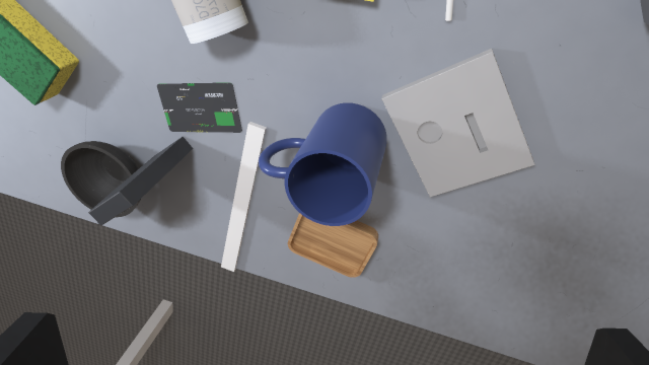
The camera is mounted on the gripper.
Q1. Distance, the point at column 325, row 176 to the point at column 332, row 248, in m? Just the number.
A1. 0.118

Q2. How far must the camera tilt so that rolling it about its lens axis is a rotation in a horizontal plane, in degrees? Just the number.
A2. 34

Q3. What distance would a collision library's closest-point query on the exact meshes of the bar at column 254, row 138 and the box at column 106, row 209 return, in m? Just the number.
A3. 0.058

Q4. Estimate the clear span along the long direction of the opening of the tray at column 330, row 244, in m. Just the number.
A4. 0.085

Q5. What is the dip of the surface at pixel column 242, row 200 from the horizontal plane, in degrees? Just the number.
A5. 1

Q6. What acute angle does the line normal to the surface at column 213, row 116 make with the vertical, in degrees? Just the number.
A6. 0

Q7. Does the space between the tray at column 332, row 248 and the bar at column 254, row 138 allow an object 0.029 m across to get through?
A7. Yes

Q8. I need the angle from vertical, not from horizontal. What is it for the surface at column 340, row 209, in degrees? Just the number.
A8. 0

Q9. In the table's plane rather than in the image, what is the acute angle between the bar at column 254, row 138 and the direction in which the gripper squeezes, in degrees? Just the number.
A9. 76

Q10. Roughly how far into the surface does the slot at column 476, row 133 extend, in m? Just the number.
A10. 0.008

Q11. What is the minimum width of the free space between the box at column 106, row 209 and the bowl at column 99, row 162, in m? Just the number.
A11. 0.007

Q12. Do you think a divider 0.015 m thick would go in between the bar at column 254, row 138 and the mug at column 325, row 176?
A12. Yes

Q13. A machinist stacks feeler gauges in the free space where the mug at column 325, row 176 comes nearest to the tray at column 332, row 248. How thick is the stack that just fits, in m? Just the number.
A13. 0.054

